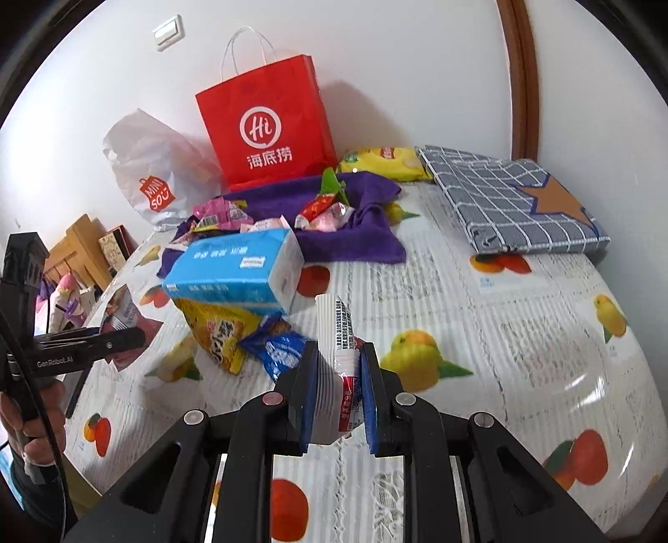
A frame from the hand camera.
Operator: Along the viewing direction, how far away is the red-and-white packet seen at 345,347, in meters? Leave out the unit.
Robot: 0.106
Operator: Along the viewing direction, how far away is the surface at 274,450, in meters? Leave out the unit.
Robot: 0.062
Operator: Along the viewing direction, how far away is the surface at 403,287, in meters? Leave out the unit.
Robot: 0.261
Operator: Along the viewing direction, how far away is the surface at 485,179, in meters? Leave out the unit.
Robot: 0.384
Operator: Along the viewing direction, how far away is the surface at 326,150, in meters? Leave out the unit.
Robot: 0.423
